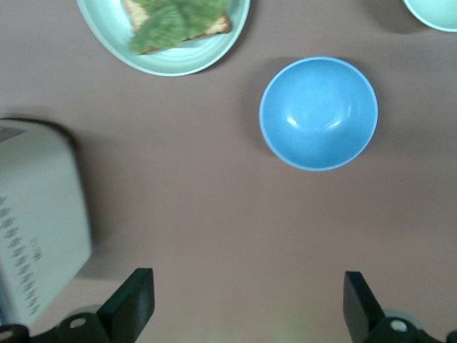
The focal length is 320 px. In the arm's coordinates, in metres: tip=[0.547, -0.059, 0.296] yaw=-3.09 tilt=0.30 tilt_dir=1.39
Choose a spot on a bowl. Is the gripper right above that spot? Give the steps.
Bowl: pixel (319, 106)
Going straight down, the gripper lands at: (274, 140)
Offset right in the image ≈ 0.057 m
Offset up in the image ≈ 0.036 m
Image right, in the arm's axes = (cos(yaw), sin(yaw)) = (cos(-3.09), sin(-3.09)) = (-0.999, -0.052)
Image up, in the arm's axes = (-sin(yaw), cos(yaw)) = (0.052, -0.999)
Move = offset right * image right + offset up * image up = 0.057 * (-0.999, -0.052) + 0.036 * (0.052, -0.999) = (-0.055, -0.039) m
Goal = tip + move = (0.547, -0.059) + (-0.055, -0.039) = (0.492, -0.098) m
Length of the move = sqrt((-0.055)^2 + (-0.039)^2) = 0.067 m
Lined up (within 0.02 m)? 0.067 >= 0.02, so no
